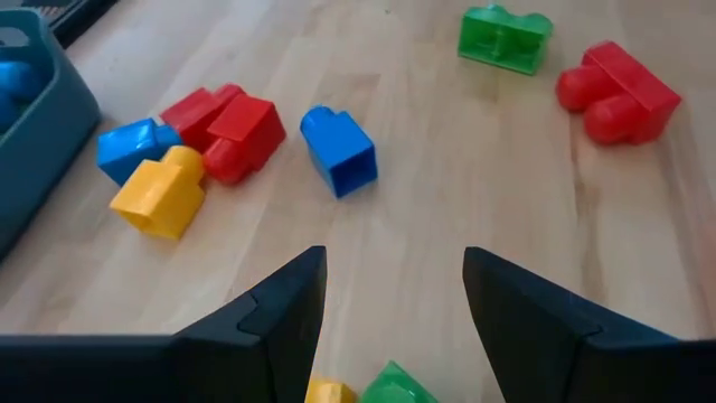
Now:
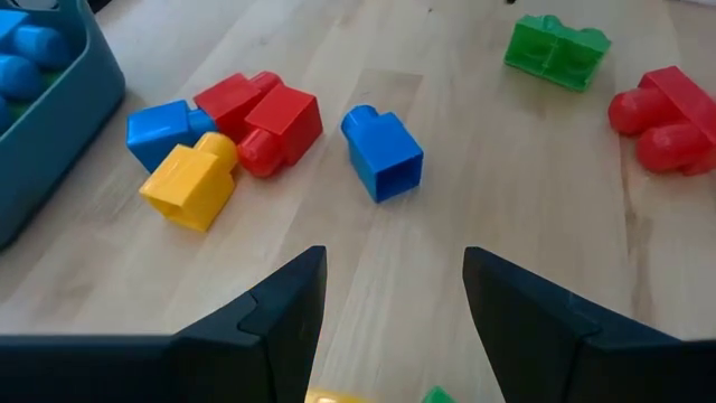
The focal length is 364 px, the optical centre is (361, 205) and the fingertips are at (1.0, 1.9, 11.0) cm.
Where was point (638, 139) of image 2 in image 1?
[584, 114]
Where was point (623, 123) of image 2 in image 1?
[569, 100]
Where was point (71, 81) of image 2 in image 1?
[42, 109]
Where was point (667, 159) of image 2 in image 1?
[610, 131]
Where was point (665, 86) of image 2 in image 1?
[601, 61]
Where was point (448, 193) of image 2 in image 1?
[405, 182]
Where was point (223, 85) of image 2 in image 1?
[187, 100]
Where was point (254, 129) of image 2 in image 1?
[217, 138]
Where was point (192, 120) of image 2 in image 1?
[159, 135]
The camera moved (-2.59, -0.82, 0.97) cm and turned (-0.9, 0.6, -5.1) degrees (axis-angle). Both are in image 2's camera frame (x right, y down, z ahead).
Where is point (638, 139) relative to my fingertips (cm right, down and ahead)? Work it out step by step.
Match in image 1: (584, 114)
Lens distortion: small
Corrected for the turn = (584, 114) rotated by (0.9, -0.6, 5.1) degrees = (587, 129)
Disparity in x = 587 - 638 = -51 px
Pixels from centre = 587 - 361 = 226 px
Depth = (focal length * move right - pixels from centre * move ahead) / disparity = (364 * (-2.59) - 226 * 0.97) / (-51) = (-942.76 - 219.22) / (-51) = -1161.98 / (-51) = 22.8 cm
Right of the camera: about 17.7 cm
Down from the camera: about -4.2 cm
From the fingertips = (right, down, depth) - fingertips = (17.7, -4.2, 22.8) - (1.0, 1.9, 11.0) = (16.7, -6.1, 11.8) cm
Is that point where the fingertips would close? no
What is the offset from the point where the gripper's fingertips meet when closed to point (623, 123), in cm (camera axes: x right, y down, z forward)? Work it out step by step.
Match in image 1: (569, 100)
Lens distortion: small
Corrected for the turn = (569, 100) rotated by (0.9, -0.6, 5.1) degrees = (574, 113)
Disparity in x = 574 - 623 = -49 px
Pixels from centre = 574 - 361 = 213 px
Depth = (focal length * move right - pixels from centre * move ahead) / disparity = (364 * (-2.59) - 213 * 0.97) / (-49) = (-942.76 - 206.61) / (-49) = -1149.37 / (-49) = 23.5 cm
Right of the camera: about 17.2 cm
Down from the camera: about -5.3 cm
From the fingertips = (right, down, depth) - fingertips = (17.2, -5.3, 23.5) - (1.0, 1.9, 11.0) = (16.2, -7.2, 12.5) cm
Is that point where the fingertips would close? no
